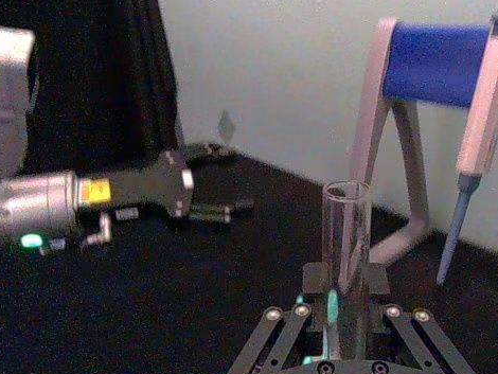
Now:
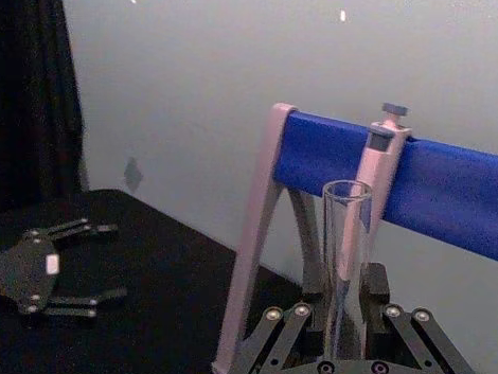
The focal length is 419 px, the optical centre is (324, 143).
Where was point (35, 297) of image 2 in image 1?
[179, 203]
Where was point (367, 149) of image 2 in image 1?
[490, 42]
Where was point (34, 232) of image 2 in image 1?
[167, 154]
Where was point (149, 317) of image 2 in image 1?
[263, 242]
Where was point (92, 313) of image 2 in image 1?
[227, 219]
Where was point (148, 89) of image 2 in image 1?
[237, 40]
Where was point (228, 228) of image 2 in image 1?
[323, 167]
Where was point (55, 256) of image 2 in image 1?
[188, 172]
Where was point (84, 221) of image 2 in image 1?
[206, 146]
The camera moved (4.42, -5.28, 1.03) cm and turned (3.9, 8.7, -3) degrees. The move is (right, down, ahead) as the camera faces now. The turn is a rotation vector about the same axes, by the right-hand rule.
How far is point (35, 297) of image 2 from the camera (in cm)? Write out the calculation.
Match in image 1: (179, 203)
Lens distortion: small
With the camera's turn undone = (179, 203) rotated by (-3.9, -8.7, 3) degrees = (97, 228)
Disparity in y = 228 − 297 = -69 px
Pixels from centre = 228 − 143 = 85 px
Depth = (focal length × move down − pixels from centre × move ahead) / disparity = (419 × (-5.28) − 85 × 1.03) / (-69) = (-2212.32 − 87.55) / (-69) = -2299.87 / (-69) = 33.3 cm
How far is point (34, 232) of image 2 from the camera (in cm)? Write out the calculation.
Match in image 1: (167, 154)
Lens distortion: small
With the camera's turn undone = (167, 154) rotated by (-3.9, -8.7, 3) degrees = (88, 174)
Disparity in y = 174 − 232 = -58 px
Pixels from centre = 174 − 143 = 31 px
Depth = (focal length × move down − pixels from centre × move ahead) / disparity = (419 × (-5.28) − 31 × 1.03) / (-58) = (-2212.32 − 31.93) / (-58) = -2244.25 / (-58) = 38.7 cm
